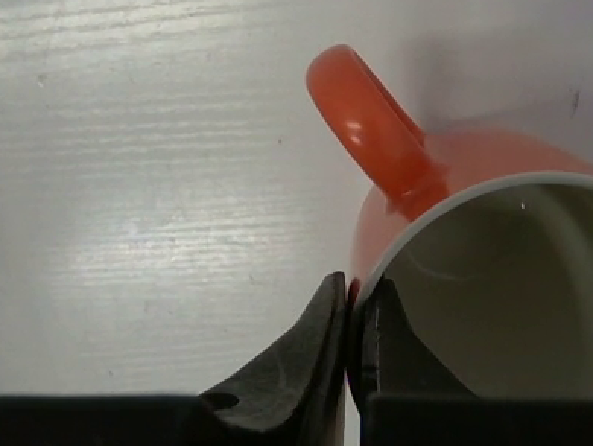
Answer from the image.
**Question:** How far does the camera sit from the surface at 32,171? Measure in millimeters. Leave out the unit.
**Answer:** 245

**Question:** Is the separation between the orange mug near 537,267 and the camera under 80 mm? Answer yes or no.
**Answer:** no

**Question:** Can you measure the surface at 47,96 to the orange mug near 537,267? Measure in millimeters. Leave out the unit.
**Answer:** 186

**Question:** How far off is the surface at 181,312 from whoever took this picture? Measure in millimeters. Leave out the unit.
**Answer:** 259

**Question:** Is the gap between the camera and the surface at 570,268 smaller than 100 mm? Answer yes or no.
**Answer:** no

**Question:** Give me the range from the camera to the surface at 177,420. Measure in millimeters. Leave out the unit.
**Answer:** 34

